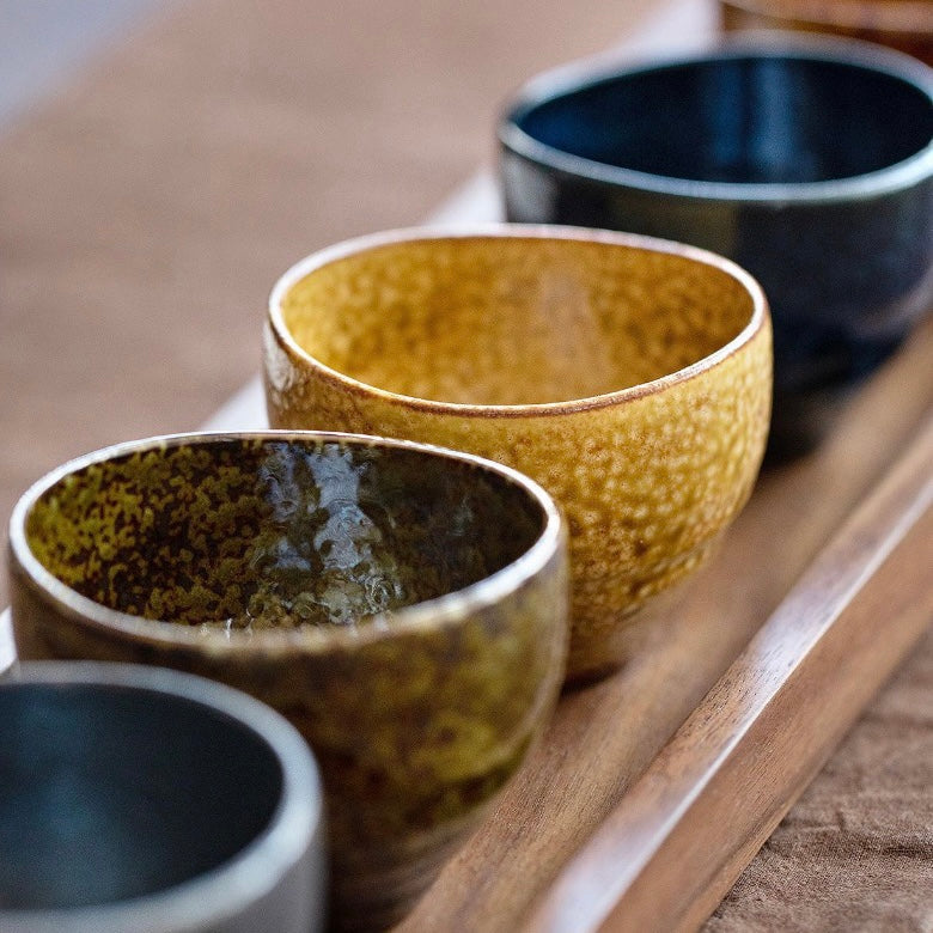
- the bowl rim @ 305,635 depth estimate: 40.2 centimeters
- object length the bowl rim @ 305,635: 9.0 centimeters
